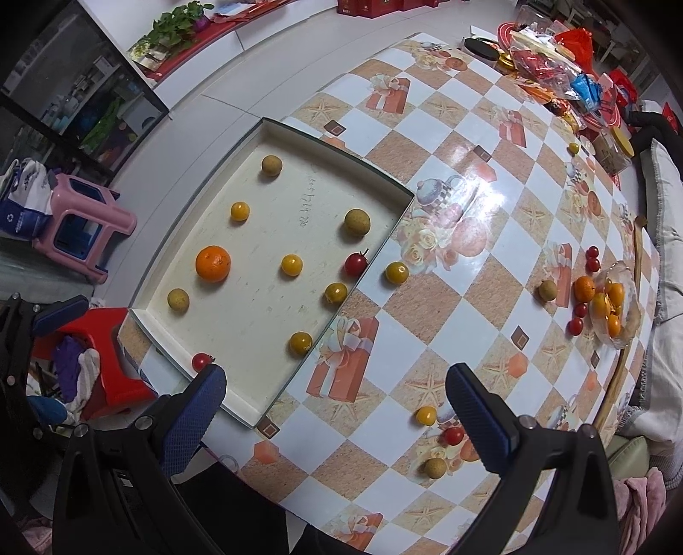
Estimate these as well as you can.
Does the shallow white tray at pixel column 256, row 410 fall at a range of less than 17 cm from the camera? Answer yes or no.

No

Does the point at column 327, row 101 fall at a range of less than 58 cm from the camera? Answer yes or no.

Yes

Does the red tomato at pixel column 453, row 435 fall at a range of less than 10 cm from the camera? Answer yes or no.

No

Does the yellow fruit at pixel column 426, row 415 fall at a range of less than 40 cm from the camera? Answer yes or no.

Yes

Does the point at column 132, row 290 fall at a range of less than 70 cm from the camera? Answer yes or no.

No

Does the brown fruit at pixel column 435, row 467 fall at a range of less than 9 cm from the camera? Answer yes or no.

No

